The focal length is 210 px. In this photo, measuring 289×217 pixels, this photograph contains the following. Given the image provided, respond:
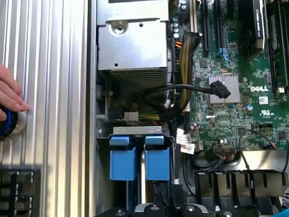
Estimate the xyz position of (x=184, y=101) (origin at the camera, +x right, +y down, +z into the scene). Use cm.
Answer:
(4.9, -0.8, 25.4)

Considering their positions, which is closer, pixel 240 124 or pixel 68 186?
pixel 240 124

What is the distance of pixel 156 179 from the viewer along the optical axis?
18.3 centimetres

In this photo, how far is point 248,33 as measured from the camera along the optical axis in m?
0.283

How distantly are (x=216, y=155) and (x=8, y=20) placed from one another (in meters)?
0.445

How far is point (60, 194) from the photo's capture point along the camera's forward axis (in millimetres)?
349

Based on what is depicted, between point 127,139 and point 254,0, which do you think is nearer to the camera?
point 127,139

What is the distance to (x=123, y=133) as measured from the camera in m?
0.191

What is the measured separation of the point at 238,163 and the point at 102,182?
0.224 m

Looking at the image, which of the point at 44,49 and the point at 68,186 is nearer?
the point at 68,186

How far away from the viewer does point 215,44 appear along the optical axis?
0.335m

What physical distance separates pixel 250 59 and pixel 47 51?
0.343 metres

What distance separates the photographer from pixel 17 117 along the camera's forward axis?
1.170ft

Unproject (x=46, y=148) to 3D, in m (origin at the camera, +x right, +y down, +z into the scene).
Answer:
(-0.168, 0.069, 0.362)

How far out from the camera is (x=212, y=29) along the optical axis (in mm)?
338

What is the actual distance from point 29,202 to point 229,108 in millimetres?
342

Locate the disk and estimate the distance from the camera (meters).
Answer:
(123, 165), 0.188 meters

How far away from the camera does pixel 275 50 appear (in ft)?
1.015
